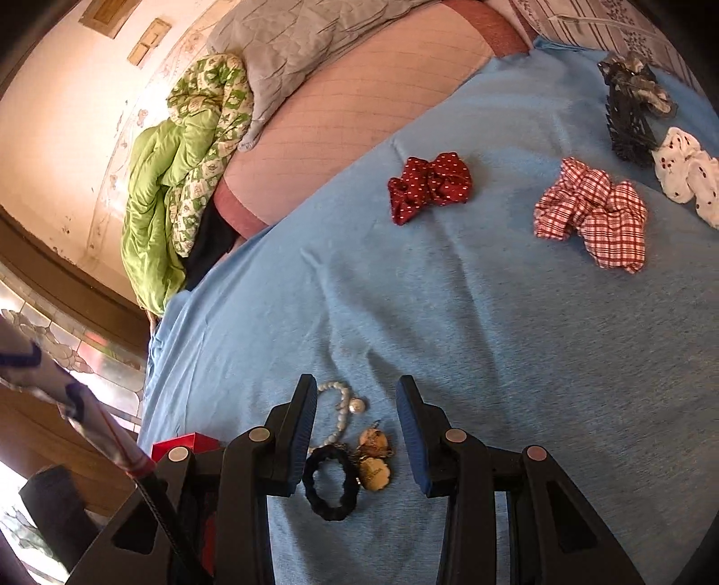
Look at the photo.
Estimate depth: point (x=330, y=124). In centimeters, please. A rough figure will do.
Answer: That's 43 centimeters.
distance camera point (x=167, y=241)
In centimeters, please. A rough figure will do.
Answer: Roughly 65 centimeters.
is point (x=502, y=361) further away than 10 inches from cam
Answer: No.
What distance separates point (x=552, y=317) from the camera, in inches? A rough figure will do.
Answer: Looks like 5 inches.
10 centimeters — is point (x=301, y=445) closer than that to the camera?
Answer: Yes.
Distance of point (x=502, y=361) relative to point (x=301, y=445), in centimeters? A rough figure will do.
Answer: I get 12 centimeters.
